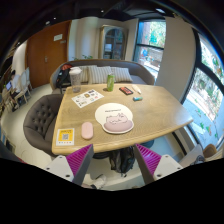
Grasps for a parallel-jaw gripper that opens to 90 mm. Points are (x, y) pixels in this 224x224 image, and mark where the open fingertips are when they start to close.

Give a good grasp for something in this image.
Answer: [[79, 131], [95, 131]]

